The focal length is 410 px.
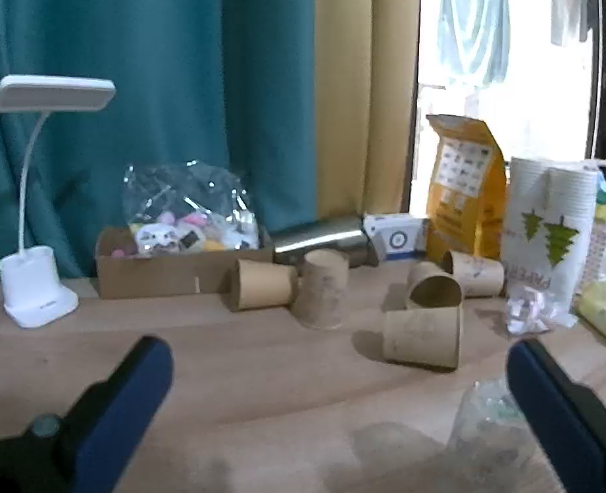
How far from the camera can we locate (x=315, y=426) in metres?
0.342

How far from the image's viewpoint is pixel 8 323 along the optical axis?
44.5 centimetres

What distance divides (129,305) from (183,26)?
1.389 feet

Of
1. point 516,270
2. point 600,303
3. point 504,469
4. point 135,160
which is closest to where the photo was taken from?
point 504,469

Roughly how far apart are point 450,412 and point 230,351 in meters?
0.250

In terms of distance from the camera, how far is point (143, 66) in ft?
1.732

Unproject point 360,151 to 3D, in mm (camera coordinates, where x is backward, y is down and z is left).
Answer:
(-646, -155, -93)

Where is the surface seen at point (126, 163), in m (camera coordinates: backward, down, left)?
(-0.578, -0.125, 0.276)

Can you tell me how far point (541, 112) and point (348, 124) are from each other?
1.636 metres

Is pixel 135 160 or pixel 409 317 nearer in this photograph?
pixel 409 317

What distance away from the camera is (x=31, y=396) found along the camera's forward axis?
332mm

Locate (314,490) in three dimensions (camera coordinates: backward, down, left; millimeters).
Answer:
(-273, 190, -6)

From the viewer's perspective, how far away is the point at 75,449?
67mm

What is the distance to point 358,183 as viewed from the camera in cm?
67.8

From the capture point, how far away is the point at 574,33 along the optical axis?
1.562 m

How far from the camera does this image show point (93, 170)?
22.45 inches

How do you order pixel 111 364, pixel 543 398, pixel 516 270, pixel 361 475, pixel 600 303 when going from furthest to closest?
pixel 516 270 → pixel 600 303 → pixel 111 364 → pixel 361 475 → pixel 543 398

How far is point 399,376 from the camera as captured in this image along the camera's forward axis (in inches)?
16.19

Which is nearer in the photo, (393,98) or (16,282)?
(16,282)

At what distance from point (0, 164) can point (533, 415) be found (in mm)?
642

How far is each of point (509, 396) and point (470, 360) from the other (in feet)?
0.720

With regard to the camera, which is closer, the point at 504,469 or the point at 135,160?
the point at 504,469

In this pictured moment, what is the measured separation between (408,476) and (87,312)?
0.453m
